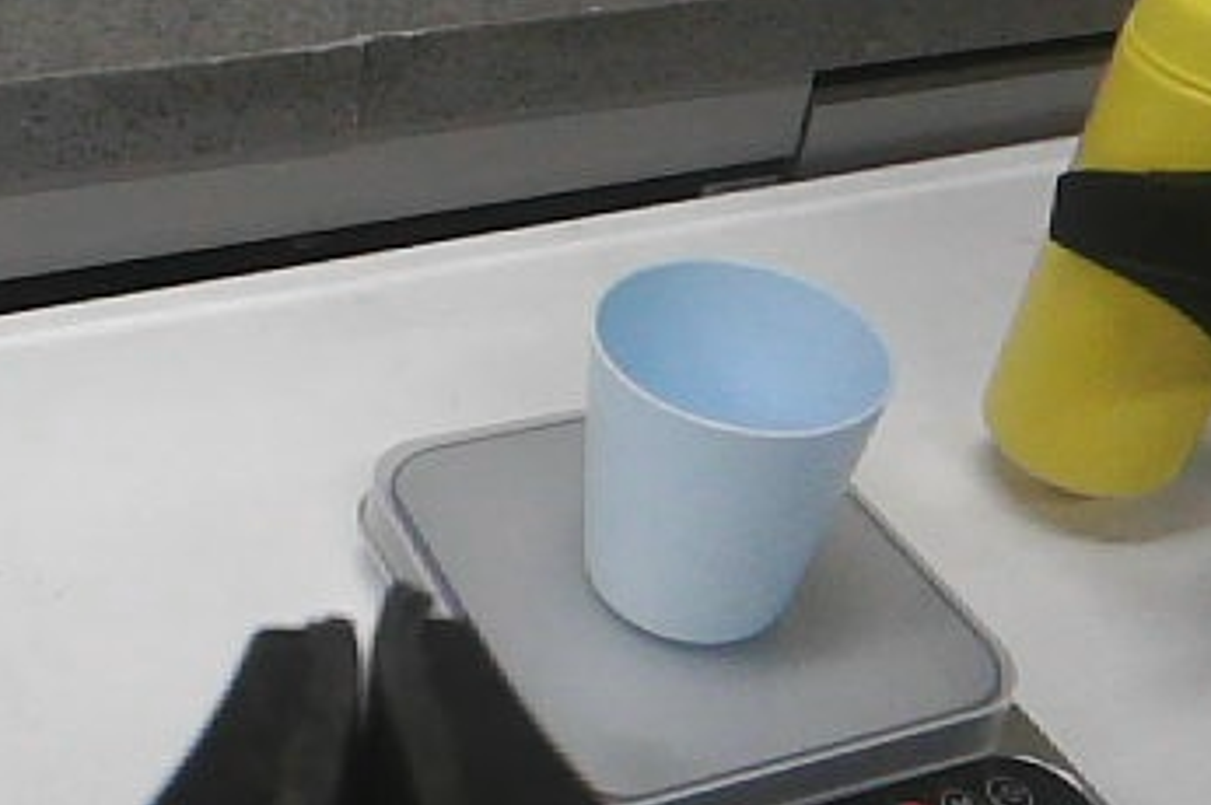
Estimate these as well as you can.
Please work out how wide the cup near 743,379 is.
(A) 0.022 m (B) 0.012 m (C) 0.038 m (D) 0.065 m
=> D
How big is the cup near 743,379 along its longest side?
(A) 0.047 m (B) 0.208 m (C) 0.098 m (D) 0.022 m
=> C
